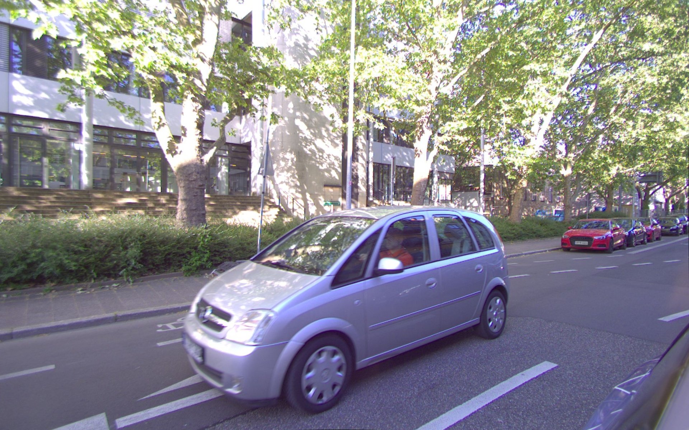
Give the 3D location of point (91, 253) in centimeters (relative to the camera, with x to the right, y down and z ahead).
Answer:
(-475, 79, 680)

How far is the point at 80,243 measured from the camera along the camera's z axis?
22.3ft

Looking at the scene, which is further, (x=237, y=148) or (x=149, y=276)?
(x=237, y=148)

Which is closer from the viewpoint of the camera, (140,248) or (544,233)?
(140,248)

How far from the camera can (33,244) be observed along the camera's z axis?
630cm

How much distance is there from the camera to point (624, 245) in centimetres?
1644

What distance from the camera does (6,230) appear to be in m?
7.35

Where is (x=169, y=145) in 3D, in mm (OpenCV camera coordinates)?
(-4118, -1519, 8592)

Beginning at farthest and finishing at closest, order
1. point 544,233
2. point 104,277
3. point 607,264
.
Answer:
point 544,233
point 607,264
point 104,277

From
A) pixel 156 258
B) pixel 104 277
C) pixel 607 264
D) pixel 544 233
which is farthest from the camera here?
pixel 544 233

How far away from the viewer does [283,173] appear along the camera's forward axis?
19077 millimetres

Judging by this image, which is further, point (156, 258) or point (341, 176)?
point (341, 176)

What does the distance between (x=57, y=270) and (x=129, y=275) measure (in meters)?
1.14

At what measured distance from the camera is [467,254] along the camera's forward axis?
4025 millimetres

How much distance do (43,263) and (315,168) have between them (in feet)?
48.0

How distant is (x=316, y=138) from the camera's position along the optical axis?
65.2ft

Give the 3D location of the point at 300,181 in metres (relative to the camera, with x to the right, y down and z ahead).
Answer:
(-2.11, -1.53, 19.29)

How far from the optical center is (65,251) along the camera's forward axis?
639 cm

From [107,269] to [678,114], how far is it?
32.8 metres

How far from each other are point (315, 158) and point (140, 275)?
13.6 m

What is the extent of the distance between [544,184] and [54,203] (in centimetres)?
5274

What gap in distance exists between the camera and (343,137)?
834 inches

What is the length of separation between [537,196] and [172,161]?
60.6 m
